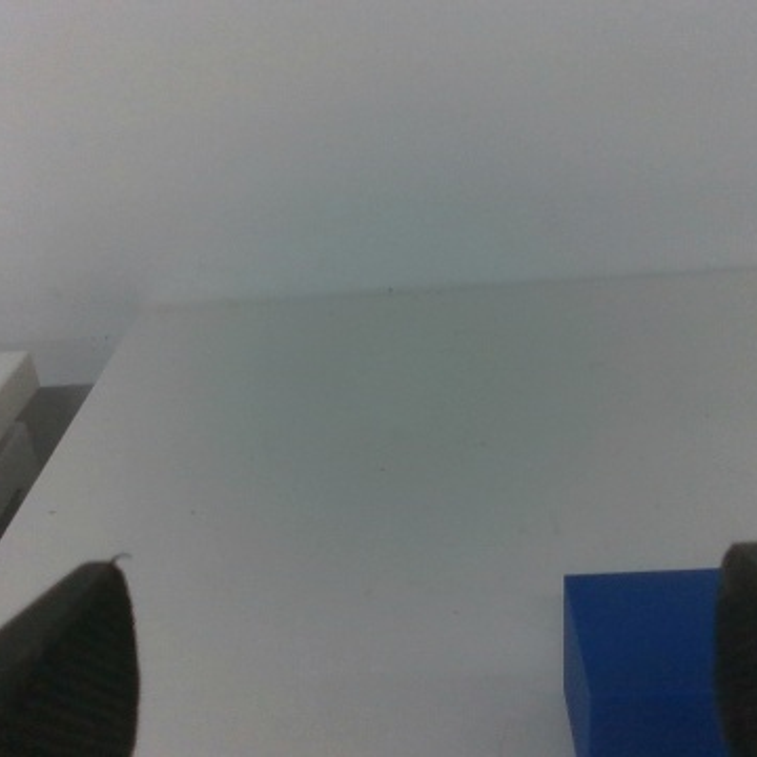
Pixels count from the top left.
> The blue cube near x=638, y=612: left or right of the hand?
The answer is right.
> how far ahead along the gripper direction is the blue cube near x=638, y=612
About 14.4 centimetres.
